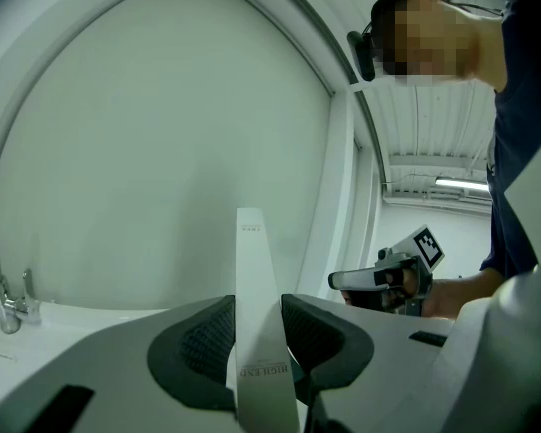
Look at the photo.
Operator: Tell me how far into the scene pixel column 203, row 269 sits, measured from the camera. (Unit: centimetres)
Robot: ~51.3 centimetres
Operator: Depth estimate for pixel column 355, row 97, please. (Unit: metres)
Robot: ~1.287 metres
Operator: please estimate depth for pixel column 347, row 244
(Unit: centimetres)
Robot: ~179.1 centimetres
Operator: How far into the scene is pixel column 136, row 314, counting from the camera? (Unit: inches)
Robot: ~9.8 inches
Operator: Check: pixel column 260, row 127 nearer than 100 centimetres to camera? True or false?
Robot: true
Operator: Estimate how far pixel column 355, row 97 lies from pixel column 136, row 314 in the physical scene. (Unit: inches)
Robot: ~87.7 inches
